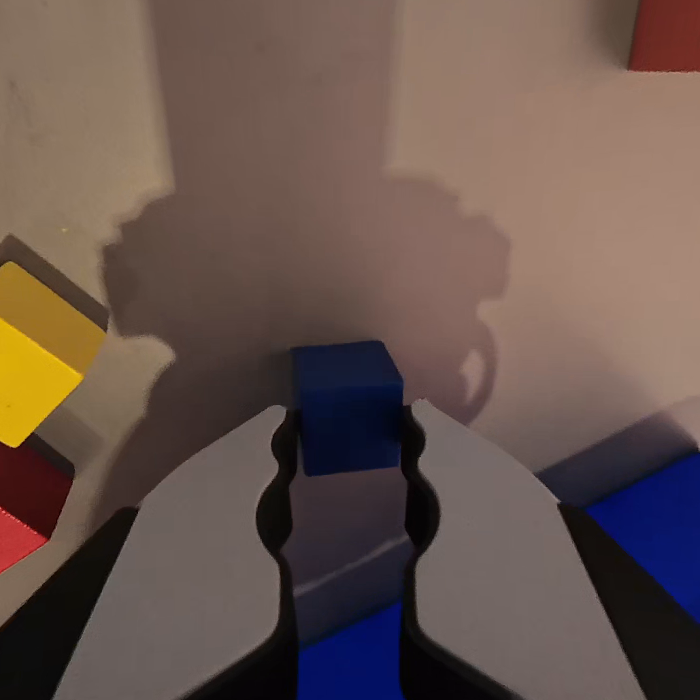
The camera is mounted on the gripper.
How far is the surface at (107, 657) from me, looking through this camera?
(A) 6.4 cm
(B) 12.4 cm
A
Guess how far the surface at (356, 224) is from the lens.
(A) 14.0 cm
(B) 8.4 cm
A
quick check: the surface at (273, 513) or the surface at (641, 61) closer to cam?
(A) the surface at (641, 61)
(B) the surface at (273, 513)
B
